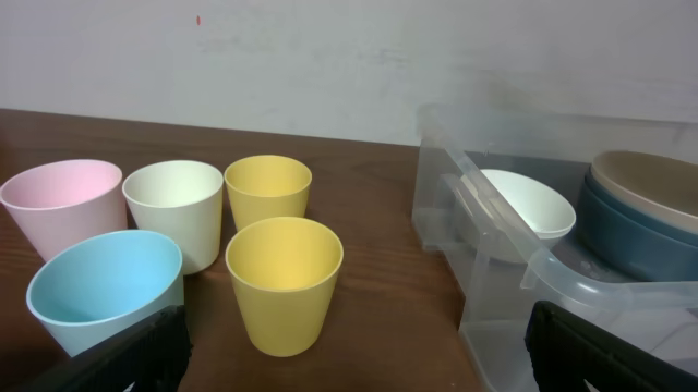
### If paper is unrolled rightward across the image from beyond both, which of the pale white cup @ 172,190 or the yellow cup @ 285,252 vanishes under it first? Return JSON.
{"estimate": "the pale white cup"}

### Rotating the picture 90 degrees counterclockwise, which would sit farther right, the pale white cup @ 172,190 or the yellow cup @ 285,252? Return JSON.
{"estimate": "the yellow cup"}

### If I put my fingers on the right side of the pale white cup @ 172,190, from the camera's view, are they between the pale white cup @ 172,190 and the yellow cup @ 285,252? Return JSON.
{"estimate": "yes"}

